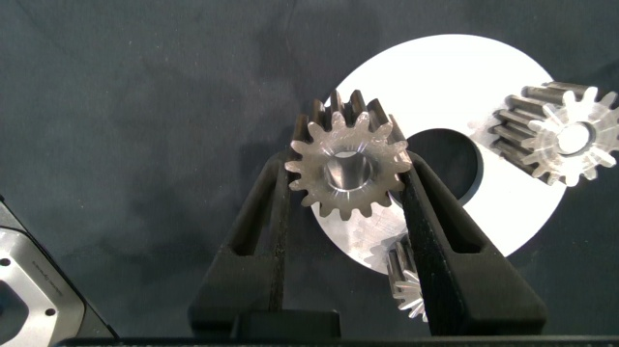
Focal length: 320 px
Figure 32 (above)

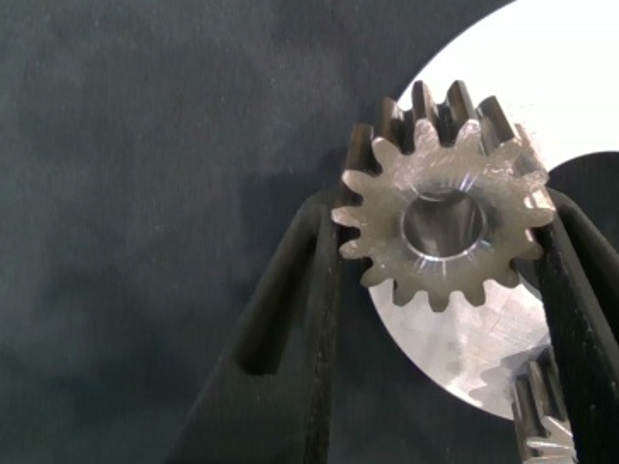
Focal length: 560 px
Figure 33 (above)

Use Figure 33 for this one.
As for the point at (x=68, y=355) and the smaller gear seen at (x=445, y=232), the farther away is the point at (x=68, y=355).
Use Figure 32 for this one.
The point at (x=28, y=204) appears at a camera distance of 20.3 cm.
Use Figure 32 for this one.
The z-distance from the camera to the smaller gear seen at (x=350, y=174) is 11.3 cm.
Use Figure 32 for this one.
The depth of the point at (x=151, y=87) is 16.9 cm.
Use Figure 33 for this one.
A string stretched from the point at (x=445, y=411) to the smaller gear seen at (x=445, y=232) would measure 10.2 cm.
